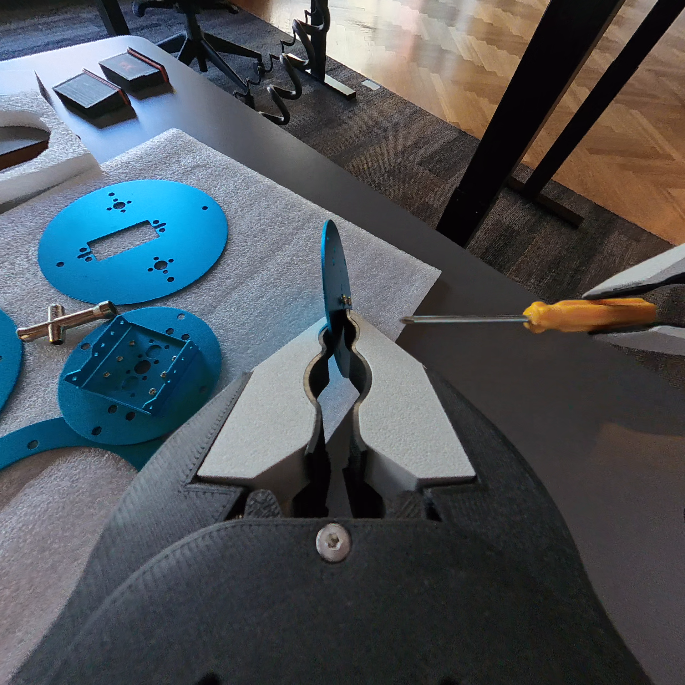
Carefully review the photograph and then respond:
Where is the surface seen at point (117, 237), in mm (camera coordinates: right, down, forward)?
(-159, -75, 203)

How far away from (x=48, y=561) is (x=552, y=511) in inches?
7.37

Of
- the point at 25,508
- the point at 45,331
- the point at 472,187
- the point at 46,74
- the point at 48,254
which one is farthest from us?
the point at 472,187

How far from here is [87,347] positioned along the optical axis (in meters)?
0.162

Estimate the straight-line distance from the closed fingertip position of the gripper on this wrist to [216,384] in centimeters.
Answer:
8.1

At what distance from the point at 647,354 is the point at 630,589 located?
4.589ft

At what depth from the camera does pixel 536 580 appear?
4.9 cm

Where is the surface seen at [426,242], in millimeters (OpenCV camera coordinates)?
(69, -82, 235)

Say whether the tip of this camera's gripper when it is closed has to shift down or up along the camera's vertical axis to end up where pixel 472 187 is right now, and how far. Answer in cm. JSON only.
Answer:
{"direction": "up", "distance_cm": 29.3}

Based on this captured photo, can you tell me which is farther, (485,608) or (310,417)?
(310,417)

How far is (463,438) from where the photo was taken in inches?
2.87

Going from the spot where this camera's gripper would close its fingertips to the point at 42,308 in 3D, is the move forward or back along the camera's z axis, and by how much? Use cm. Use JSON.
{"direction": "forward", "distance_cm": 2.1}

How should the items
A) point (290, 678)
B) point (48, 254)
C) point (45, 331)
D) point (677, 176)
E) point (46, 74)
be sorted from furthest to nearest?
point (677, 176), point (46, 74), point (48, 254), point (45, 331), point (290, 678)

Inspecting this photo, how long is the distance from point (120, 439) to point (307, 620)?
14.5 centimetres

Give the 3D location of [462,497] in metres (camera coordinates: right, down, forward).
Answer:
(0.025, 0.033, 0.060)

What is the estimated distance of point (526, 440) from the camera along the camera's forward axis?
0.168 metres

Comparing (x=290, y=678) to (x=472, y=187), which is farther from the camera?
(x=472, y=187)

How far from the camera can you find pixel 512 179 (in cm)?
144.4

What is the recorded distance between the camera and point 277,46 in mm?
1911

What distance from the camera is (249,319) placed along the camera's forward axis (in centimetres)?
18.4

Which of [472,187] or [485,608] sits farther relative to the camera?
[472,187]

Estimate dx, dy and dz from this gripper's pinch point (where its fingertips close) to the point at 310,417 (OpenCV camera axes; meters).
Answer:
(-0.008, 0.035, -0.074)

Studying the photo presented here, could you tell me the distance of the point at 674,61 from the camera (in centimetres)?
255.8

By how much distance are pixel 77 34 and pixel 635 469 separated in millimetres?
2996

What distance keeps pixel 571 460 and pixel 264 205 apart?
273mm

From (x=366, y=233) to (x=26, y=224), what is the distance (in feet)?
0.793

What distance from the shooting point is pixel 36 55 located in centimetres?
30.6
